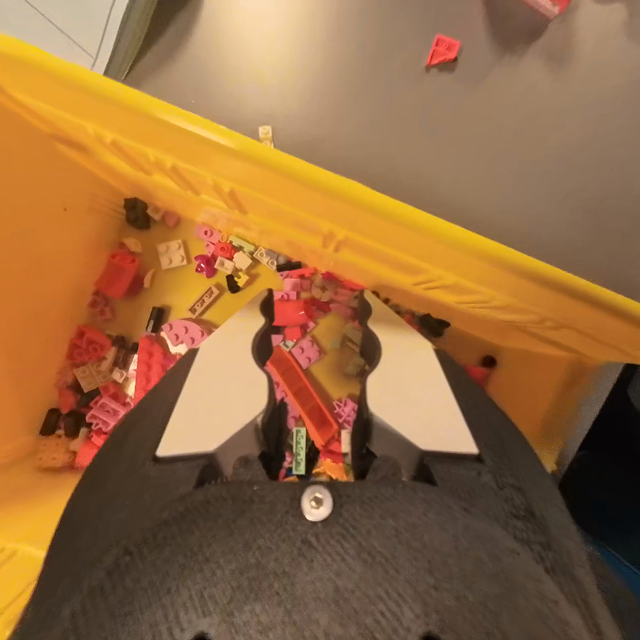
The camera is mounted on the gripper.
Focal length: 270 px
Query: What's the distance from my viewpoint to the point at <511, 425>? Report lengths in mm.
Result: 68 millimetres from the camera.
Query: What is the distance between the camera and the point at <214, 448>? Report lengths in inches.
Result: Estimated at 2.5 inches.
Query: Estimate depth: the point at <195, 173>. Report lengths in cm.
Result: About 10.0 centimetres.
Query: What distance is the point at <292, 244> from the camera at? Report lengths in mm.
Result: Roughly 142 millimetres from the viewpoint.
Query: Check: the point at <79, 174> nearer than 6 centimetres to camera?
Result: No.
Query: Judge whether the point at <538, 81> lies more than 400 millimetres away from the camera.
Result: No.
